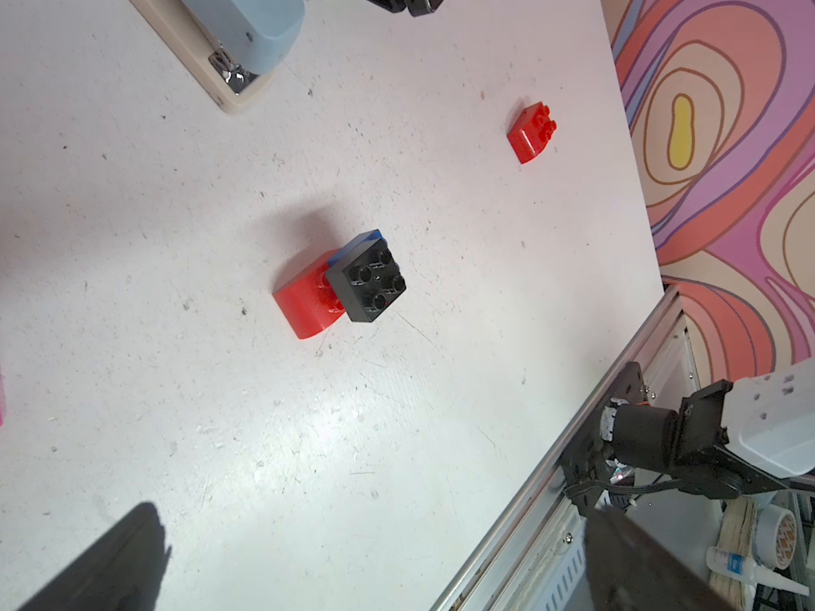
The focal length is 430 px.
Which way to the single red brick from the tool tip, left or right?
Right.
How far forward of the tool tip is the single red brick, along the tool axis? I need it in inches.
14.4 in.
